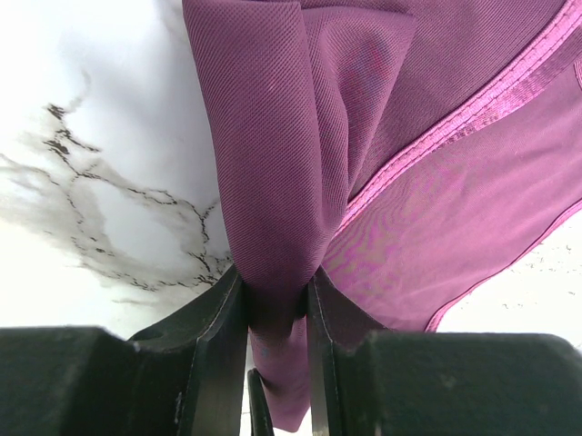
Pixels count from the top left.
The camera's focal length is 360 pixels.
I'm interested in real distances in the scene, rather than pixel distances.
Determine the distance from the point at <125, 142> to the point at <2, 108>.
0.03 m or so.

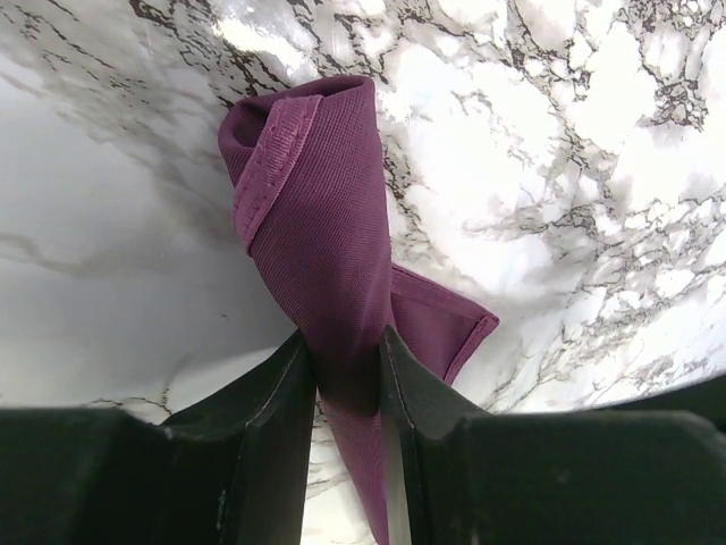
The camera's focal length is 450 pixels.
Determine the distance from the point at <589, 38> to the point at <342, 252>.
0.13 m or so.

